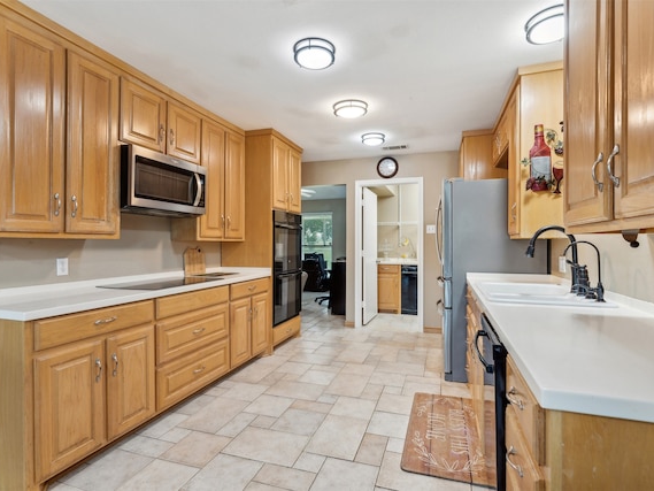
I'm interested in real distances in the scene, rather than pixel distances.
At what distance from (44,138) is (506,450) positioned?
261 centimetres

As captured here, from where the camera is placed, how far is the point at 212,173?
341cm

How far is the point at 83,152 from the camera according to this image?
2.19m

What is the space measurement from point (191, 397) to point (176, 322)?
65 cm

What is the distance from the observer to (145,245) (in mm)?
3024

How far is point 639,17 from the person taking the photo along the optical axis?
870 mm

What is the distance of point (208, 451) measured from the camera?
2006mm

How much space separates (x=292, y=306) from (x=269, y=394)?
1545 mm

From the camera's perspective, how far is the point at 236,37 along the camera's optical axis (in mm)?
2120

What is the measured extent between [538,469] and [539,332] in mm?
479

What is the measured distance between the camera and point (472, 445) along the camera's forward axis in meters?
2.05

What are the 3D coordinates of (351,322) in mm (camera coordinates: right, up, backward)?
(339, -1073, -4935)

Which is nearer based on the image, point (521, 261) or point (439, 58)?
point (439, 58)

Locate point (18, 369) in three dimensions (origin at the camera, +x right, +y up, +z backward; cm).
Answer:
(-136, -55, -160)

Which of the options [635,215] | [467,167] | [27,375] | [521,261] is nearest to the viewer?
[635,215]

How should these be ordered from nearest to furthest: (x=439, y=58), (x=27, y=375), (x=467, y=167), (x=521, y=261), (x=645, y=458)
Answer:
1. (x=645, y=458)
2. (x=27, y=375)
3. (x=439, y=58)
4. (x=521, y=261)
5. (x=467, y=167)

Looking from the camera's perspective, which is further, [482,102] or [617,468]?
[482,102]

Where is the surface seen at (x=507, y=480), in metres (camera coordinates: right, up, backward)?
(0.58, -0.75, -1.13)

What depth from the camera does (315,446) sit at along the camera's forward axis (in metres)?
2.05

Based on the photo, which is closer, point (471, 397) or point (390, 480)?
point (390, 480)

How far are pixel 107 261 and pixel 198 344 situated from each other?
2.98 feet

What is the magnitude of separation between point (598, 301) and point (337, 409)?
1724 millimetres

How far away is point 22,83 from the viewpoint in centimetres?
188
